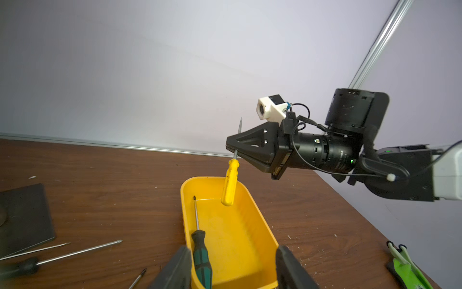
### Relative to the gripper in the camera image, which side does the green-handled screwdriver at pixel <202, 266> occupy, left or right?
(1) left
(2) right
(1)

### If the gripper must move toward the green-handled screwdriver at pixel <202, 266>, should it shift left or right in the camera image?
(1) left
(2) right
(1)

